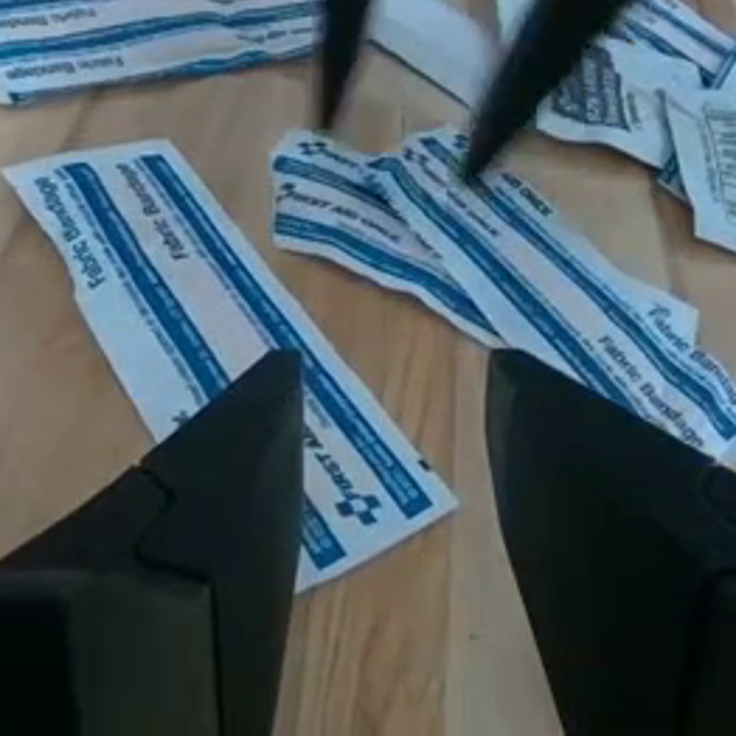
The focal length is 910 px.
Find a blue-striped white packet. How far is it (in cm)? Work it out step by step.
Position in the image: (521, 259)
Edges: (400, 153), (726, 459)
Size in pixels = √((726 − 400)² + (459 − 153)²) = 447 px
True size ≈ 8.4 cm
Depth = focal length × true size / size in pixels = 910 × 8.4 / 447 = 17.1 cm
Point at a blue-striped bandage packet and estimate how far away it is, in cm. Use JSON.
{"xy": [341, 226], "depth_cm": 17.3}
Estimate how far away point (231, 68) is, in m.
0.201
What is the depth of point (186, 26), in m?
0.207
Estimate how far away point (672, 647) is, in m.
0.063
